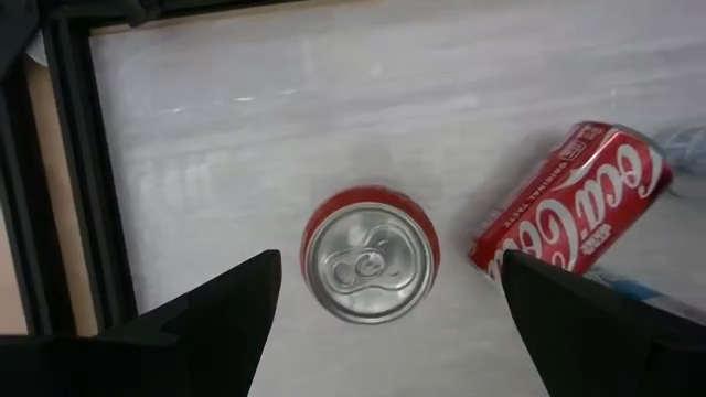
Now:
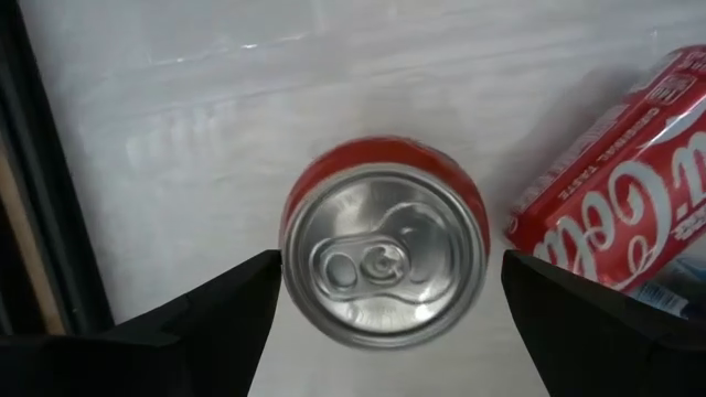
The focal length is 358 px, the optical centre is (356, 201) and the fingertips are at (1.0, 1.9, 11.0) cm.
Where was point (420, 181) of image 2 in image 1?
[391, 212]
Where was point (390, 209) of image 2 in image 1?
[372, 229]
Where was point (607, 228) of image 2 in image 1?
[536, 247]
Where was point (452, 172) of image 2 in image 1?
[411, 207]
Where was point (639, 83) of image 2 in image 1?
[556, 144]
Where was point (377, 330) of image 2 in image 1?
[369, 311]
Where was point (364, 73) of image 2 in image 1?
[352, 128]
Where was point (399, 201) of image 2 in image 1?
[378, 224]
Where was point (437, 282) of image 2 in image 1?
[405, 274]
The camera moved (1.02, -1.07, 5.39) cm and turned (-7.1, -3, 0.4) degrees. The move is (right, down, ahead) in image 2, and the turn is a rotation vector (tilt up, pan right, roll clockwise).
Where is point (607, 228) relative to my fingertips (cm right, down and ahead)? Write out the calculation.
Match in image 1: (536, 247)
Lens distortion: small
Without the rotation = (536, 247) rotated by (7.1, 3, -0.4) degrees = (559, 202)
Disparity in x = 559 − 607 = -48 px
Pixels from centre = 559 − 356 = 203 px
Depth = (focal length × move right − pixels from centre × move ahead) / disparity = (358 × 1.02 − 203 × 5.39) / (-48) = (365.16 − 1094.17) / (-48) = -729.01 / (-48) = 15.2 cm
Right of the camera = (x − centre x) × depth / focal length = (607 − 356) × 15.2 / 358 = 10.7 cm
Down from the camera = (y − centre y) × depth / focal length = (228 − 201) × 15.2 / 358 = 1.1 cm
From the fingertips = (right, down, depth) − fingertips = (10.7, 1.1, 15.2) − (1.0, 1.9, 11.0) = (9.7, -0.8, 4.2) cm
Between the fingers? no
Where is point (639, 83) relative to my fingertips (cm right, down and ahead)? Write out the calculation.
Match in image 1: (556, 144)
Lens distortion: small
Without the rotation = (556, 144) rotated by (7.1, 3, -0.4) degrees = (587, 93)
Disparity in x = 587 − 639 = -52 px
Pixels from centre = 587 − 356 = 231 px
Depth = (focal length × move right − pixels from centre × move ahead) / disparity = (358 × 1.02 − 231 × 5.39) / (-52) = (365.16 − 1245.09) / (-52) = -879.93 / (-52) = 16.9 cm
Right of the camera ≈ 13.5 cm
Down from the camera ≈ -5.7 cm
From the fingertips = (right, down, depth) − fingertips = (13.5, -5.7, 16.9) − (1.0, 1.9, 11.0) = (12.5, -7.6, 5.9) cm
Between the fingers? no
